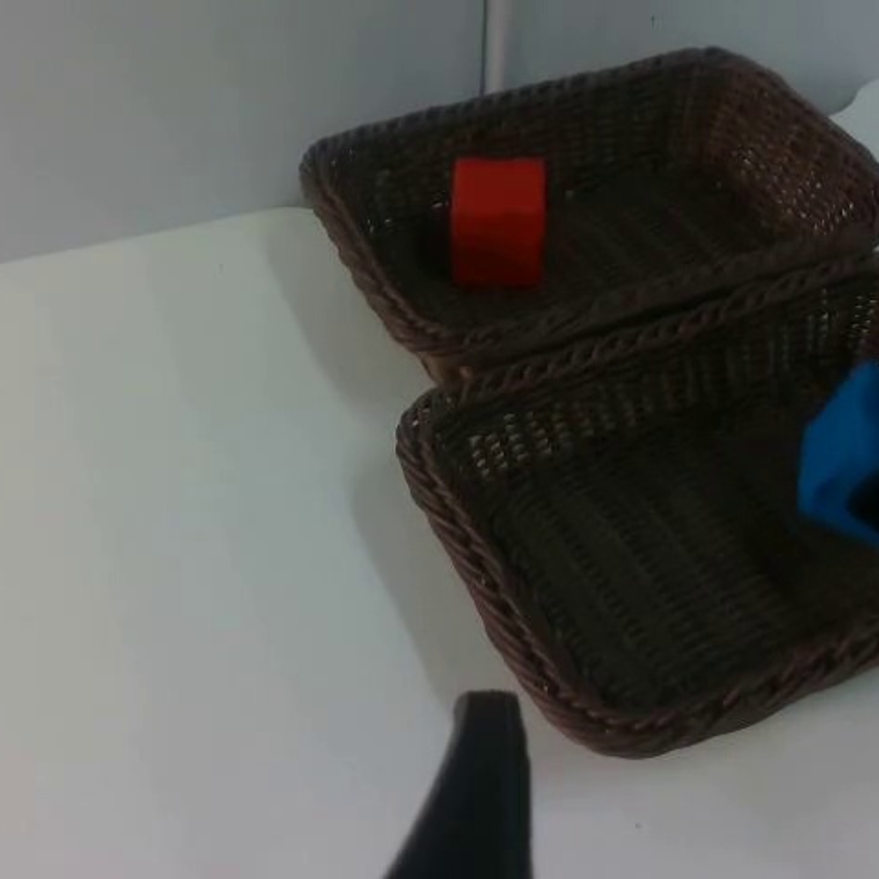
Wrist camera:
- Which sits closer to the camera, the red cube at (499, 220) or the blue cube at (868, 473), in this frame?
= blue cube
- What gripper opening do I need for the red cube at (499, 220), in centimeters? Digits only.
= 5.0
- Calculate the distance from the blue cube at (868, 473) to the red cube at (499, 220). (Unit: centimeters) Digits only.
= 23.4
